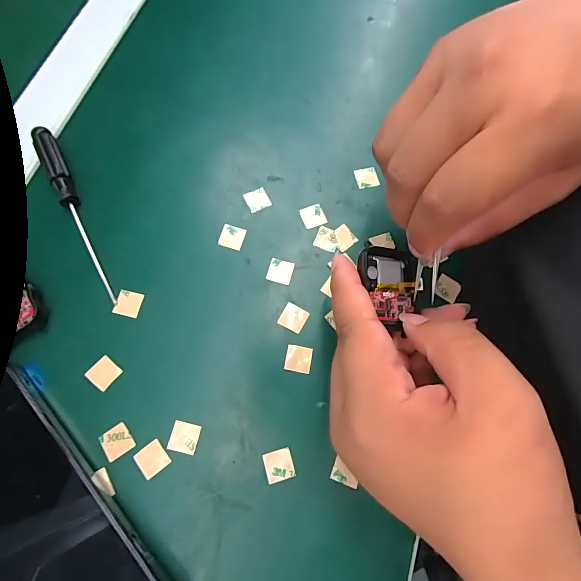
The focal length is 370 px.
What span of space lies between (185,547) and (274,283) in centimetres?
15.0

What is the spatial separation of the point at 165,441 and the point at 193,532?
0.048 m

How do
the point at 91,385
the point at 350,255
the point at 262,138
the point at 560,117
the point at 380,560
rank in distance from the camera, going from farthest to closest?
the point at 262,138
the point at 350,255
the point at 91,385
the point at 380,560
the point at 560,117

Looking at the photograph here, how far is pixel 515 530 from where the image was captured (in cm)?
12.9

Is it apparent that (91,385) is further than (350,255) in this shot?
No

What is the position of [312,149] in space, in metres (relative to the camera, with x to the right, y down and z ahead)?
(0.016, -0.102, 0.267)

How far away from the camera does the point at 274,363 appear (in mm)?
219

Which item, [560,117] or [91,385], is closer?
[560,117]

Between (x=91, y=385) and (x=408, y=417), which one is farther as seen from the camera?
(x=91, y=385)

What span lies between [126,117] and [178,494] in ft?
0.828

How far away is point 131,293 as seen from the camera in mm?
227

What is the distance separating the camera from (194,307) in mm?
228

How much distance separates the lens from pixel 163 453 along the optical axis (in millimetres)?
201

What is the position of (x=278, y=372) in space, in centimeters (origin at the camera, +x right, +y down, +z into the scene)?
(-0.7, 4.8, 21.7)

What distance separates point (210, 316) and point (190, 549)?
0.404 ft

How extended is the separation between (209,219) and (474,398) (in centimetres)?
18.7

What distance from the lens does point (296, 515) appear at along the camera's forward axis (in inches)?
7.71

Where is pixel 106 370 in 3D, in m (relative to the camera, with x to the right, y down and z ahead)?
(-0.106, 0.046, 0.212)

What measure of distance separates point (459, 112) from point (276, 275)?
0.133m

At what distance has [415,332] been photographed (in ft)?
0.573

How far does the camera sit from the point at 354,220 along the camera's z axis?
249mm

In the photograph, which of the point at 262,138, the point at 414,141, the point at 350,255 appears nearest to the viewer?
the point at 414,141

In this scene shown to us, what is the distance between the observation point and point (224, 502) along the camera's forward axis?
0.643 feet
